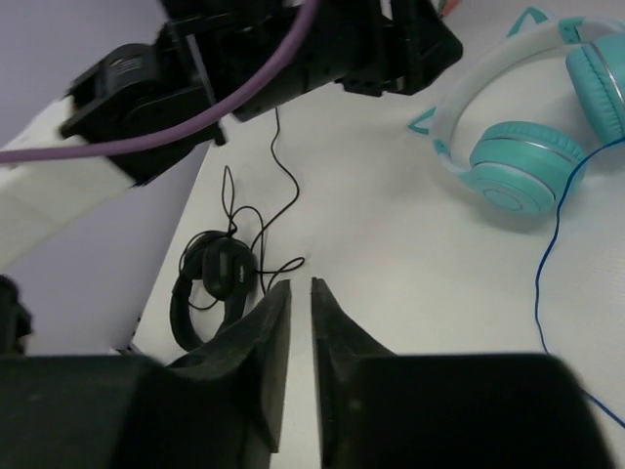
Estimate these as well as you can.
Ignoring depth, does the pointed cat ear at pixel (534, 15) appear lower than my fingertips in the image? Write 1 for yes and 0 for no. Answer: 0
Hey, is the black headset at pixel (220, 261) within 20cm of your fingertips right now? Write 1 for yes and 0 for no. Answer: 0
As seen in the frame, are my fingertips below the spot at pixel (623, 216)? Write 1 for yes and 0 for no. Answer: 1
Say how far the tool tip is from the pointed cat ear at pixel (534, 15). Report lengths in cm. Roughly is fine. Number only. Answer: 39
